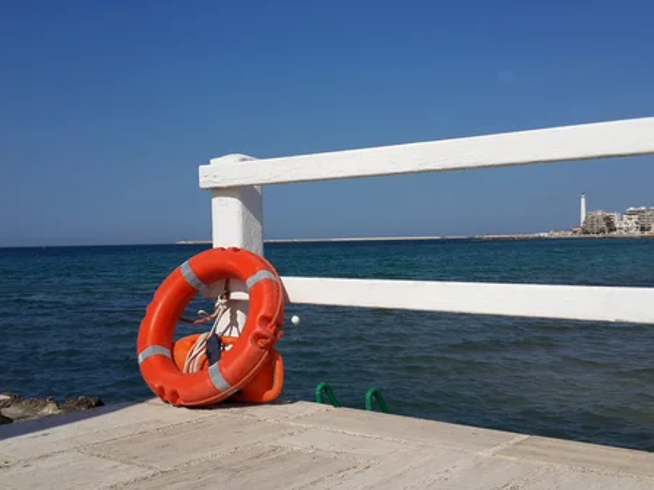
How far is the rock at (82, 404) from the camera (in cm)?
614.5
